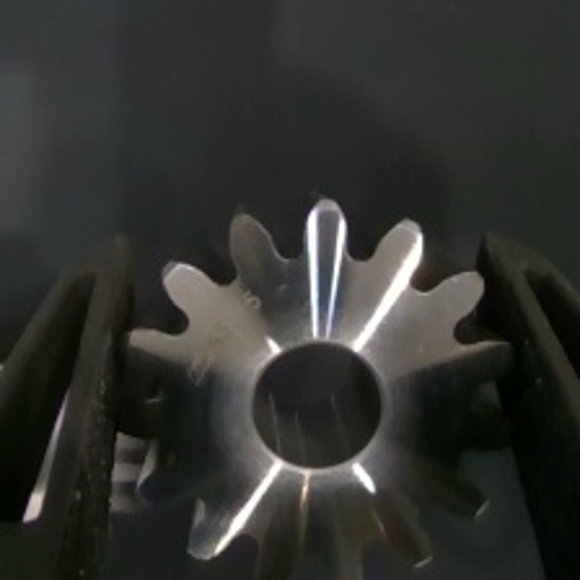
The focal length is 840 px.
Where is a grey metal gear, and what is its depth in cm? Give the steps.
Location: (267, 457)
Endpoints: (313, 541), (324, 199)
Apparent span = √((324 - 313)² + (541 - 199)²) = 342 px
Physical span ≈ 4.5 cm
Depth = focal length × physical span / apparent span = 840 × 4.5 / 342 = 11.1 cm
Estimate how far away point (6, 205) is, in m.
0.17
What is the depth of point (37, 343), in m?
0.09
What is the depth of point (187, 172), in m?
0.17
